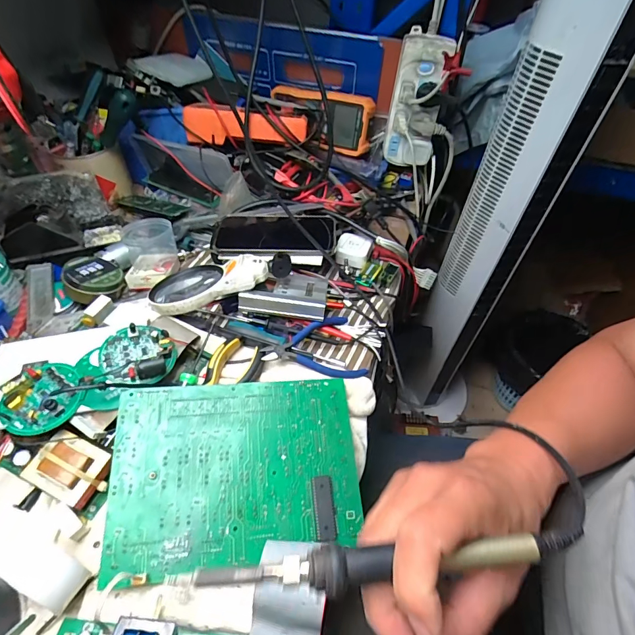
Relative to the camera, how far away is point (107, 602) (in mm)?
314

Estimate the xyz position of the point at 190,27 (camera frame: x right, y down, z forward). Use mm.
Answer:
(-197, -448, 613)

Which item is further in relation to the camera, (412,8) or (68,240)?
(412,8)

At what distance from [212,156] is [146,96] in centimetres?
14.5

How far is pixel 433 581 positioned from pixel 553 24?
0.656m

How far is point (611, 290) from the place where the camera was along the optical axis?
1.275 metres

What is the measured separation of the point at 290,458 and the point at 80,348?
0.812 feet

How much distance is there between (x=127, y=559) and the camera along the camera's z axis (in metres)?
0.316

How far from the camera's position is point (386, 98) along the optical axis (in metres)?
0.685

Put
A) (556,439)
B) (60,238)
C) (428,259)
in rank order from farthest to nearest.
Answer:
(428,259) > (60,238) > (556,439)

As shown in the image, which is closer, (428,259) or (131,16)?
(131,16)

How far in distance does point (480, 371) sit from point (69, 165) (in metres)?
1.122

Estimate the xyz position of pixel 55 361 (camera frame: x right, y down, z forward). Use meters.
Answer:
(-0.265, 0.044, 0.401)

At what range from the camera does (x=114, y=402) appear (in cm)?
37.7

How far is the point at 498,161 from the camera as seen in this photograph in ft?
2.187

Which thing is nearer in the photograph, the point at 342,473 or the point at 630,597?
the point at 630,597

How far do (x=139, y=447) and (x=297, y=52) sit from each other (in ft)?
1.910

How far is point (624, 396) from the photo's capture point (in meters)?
0.333

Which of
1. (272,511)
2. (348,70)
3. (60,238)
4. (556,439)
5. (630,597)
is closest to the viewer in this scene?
(630,597)

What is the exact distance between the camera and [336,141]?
2.112 feet

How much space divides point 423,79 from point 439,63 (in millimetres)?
27

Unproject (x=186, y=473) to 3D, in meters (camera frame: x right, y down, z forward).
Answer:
(-0.116, 0.138, 0.353)

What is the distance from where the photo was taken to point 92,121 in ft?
1.829
